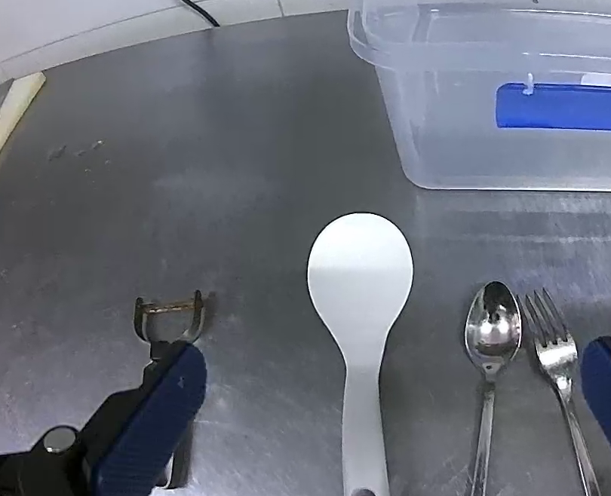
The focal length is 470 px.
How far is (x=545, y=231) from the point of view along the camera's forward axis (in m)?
0.310

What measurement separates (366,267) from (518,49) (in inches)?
6.93

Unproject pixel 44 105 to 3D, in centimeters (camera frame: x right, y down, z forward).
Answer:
(-43.2, -21.4, 63.2)

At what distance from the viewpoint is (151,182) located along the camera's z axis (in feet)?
1.474

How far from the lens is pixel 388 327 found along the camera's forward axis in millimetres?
297

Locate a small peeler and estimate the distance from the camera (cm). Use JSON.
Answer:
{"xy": [166, 322], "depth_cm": 35.2}

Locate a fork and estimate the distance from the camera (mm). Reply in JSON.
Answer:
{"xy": [558, 375], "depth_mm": 248}

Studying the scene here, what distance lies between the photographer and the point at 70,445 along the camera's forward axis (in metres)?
0.075

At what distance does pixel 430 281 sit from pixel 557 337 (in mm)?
98

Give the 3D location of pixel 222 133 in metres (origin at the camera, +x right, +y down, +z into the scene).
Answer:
(-0.088, -0.114, 0.457)

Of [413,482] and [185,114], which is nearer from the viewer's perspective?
[413,482]

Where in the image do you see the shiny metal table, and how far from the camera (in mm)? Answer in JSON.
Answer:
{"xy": [241, 126], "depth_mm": 456}

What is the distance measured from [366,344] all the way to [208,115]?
31.2 centimetres

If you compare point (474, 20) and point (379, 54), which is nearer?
point (379, 54)

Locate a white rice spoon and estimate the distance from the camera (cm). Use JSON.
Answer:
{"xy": [360, 336], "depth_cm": 29.9}

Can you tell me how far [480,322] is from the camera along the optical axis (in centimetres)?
27.8

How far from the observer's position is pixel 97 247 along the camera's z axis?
42.3 centimetres

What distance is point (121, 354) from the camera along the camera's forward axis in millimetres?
353

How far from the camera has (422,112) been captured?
0.890 ft

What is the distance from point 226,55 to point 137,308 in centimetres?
34.2

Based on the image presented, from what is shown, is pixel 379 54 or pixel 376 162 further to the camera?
pixel 376 162
